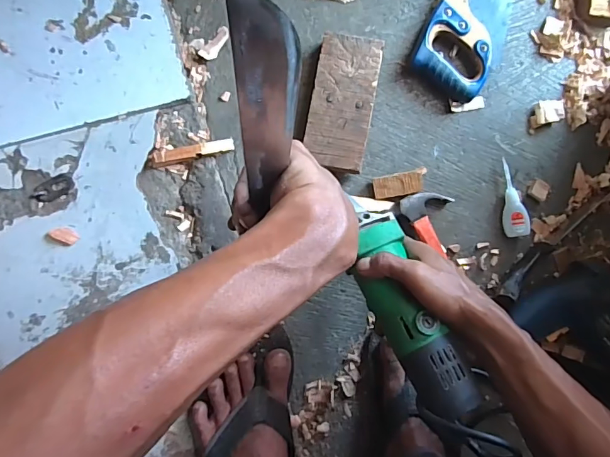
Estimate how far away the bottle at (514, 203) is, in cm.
60.0
